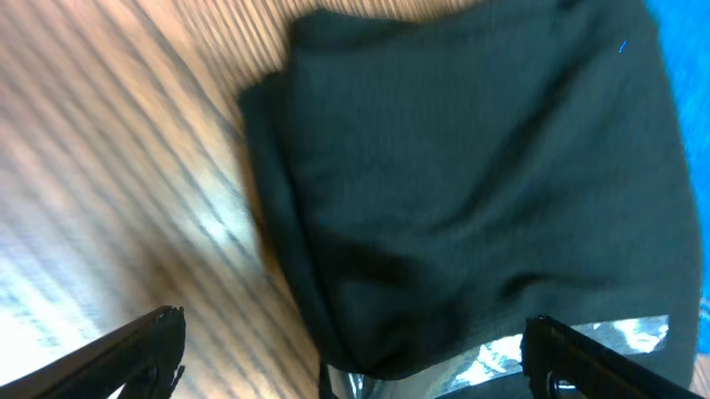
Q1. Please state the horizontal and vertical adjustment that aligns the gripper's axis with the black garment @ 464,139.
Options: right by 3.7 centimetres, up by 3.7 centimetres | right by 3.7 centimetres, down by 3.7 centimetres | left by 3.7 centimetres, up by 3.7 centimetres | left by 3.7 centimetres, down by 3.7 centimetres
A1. right by 3.7 centimetres, up by 3.7 centimetres

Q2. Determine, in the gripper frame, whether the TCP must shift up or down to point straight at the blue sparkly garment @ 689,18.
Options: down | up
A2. up

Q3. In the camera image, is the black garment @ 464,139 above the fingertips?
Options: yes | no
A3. yes

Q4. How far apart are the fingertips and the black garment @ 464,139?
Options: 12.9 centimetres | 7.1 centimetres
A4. 7.1 centimetres

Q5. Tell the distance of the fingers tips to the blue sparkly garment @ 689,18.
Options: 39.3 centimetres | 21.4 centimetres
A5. 21.4 centimetres

